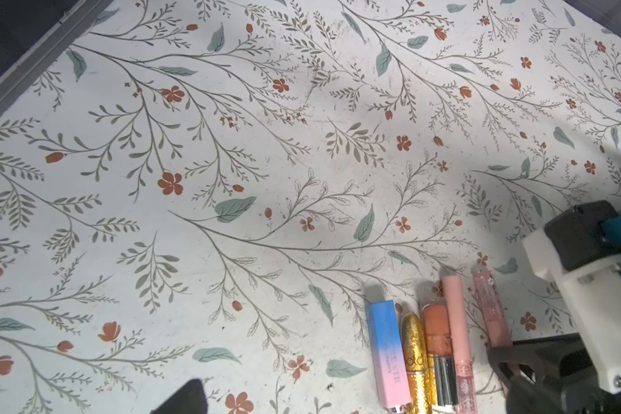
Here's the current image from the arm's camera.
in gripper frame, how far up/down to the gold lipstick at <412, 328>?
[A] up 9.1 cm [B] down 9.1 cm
[B] down 9.1 cm
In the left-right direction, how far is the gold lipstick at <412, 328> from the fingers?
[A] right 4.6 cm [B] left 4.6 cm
[A] right 4.6 cm
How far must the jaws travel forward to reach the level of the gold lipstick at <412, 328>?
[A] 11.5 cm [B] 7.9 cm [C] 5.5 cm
[A] 11.5 cm
